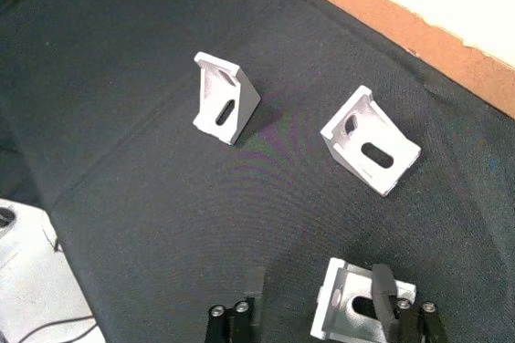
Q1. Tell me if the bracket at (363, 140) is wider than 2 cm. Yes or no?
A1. Yes.

